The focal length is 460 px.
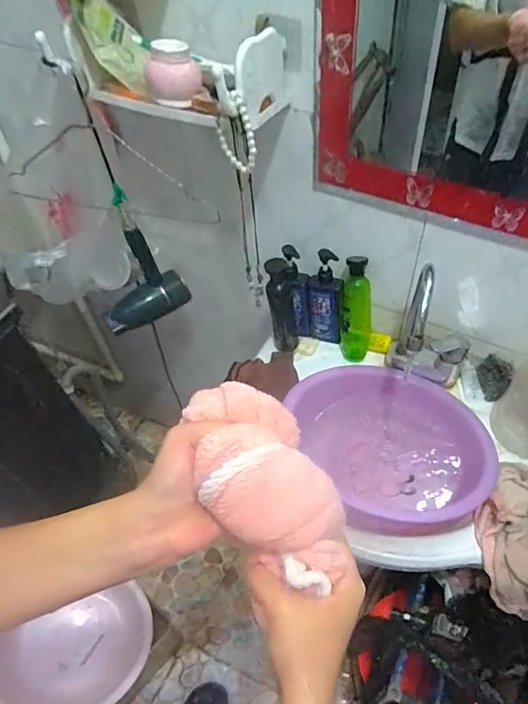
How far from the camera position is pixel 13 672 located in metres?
1.15

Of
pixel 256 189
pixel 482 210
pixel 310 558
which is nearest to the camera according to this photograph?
pixel 310 558

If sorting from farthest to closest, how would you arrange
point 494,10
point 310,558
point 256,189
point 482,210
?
point 494,10
point 256,189
point 482,210
point 310,558

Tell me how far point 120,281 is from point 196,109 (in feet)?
1.21

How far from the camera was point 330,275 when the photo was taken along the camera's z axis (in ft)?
2.85

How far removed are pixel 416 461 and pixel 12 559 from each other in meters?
0.63

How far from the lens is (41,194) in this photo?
91.2cm

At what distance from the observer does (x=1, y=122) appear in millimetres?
1180

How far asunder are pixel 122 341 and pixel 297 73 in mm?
728

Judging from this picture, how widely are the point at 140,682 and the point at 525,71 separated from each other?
190.3 centimetres

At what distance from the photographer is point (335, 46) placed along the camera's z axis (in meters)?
0.69

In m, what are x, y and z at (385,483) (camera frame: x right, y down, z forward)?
(0.213, 0.232, 0.749)

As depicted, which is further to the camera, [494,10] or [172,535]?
[494,10]

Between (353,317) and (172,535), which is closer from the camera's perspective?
(172,535)

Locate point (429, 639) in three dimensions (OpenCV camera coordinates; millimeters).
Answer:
(277, 481, 669)

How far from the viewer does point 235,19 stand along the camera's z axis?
0.79 meters

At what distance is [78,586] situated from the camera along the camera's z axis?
29.6 cm

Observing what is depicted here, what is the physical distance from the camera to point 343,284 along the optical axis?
2.824 ft

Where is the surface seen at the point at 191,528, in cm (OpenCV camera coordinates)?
(-4.6, 11.7, 29.2)

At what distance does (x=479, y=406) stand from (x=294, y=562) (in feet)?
2.14

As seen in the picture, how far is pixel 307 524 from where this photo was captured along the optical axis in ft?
0.87

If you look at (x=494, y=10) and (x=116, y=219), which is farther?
(x=494, y=10)

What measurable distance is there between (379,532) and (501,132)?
1.22 metres
